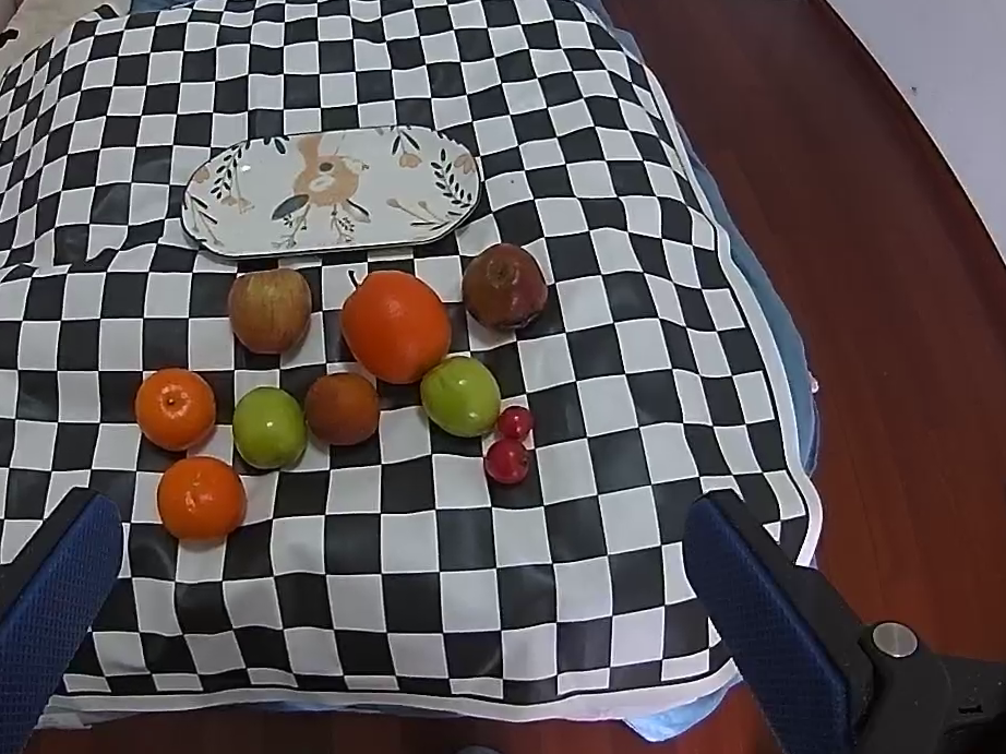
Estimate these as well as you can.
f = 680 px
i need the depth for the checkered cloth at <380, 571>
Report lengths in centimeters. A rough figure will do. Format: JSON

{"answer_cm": 43}

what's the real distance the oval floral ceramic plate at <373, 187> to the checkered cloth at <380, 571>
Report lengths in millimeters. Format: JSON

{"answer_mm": 357}

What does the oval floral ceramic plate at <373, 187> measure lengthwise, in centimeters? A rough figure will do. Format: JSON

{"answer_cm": 28}

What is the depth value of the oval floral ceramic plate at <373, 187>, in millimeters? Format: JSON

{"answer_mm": 640}

